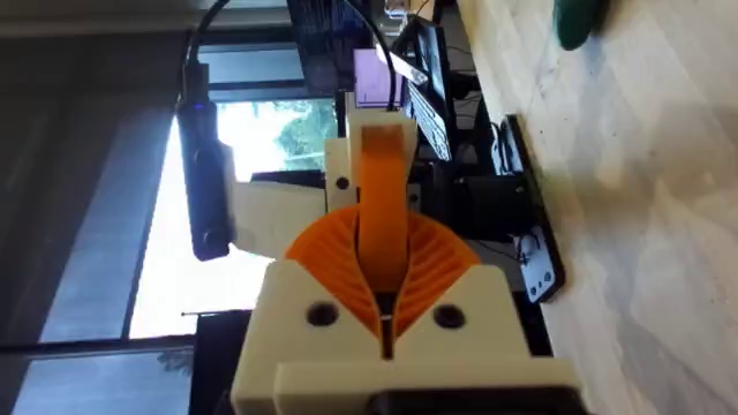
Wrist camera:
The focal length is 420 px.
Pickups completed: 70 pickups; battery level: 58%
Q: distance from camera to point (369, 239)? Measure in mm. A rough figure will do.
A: 142mm
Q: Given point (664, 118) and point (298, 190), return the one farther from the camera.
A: point (298, 190)
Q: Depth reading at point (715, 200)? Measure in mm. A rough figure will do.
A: 213mm
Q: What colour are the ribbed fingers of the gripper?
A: The ribbed fingers are orange.
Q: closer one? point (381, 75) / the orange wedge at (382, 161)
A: the orange wedge at (382, 161)
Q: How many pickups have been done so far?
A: So far, 70 pickups have been completed.
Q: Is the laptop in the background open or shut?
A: The laptop is open.
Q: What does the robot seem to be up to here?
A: Holding its gripper near a table, no clear task
